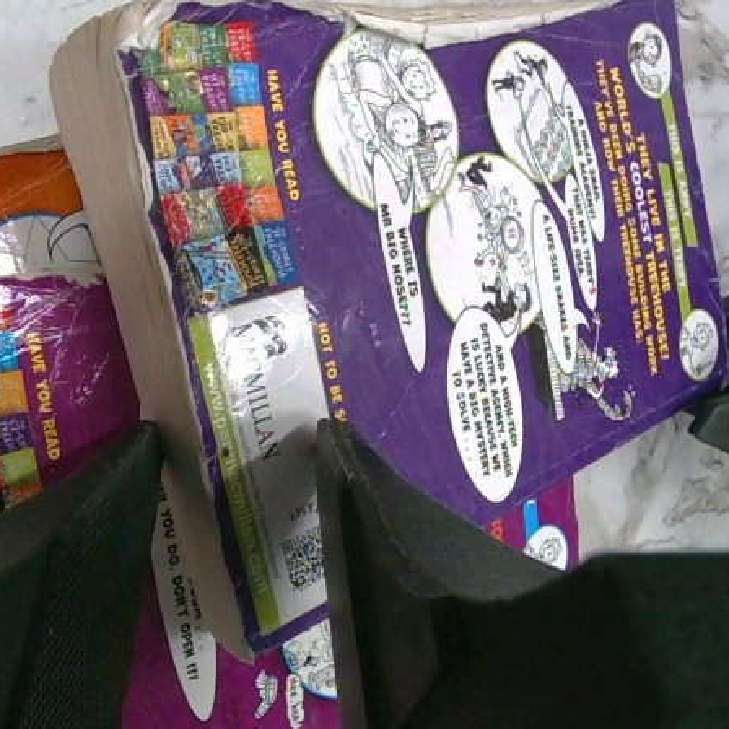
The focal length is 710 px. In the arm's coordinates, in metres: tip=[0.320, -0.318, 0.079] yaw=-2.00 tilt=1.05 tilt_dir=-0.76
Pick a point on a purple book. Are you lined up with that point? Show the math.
Purple book: pixel (440, 269)
Where the gripper would land if lowered straight down: (237, 434)
Gap right in the image ≈ 0.050 m
Gap up in the image ≈ 0.038 m
Image right, in the arm's axes = (cos(yaw), sin(yaw)) = (cos(-2.00), sin(-2.00)) = (-0.416, -0.909)
Image up, in the arm's axes = (-sin(yaw), cos(yaw)) = (0.909, -0.416)
Move = gap right * image right + gap up * image up = 0.050 * (-0.416, -0.909) + 0.038 * (0.909, -0.416) = (0.014, -0.061) m
New position = tip + move = (0.320, -0.318) + (0.014, -0.061) = (0.334, -0.379) m
Length of the move = sqrt(0.014^2 + (-0.061)^2) = 0.063 m
Lined up (within 0.02 m)? 0.063 >= 0.02, so no
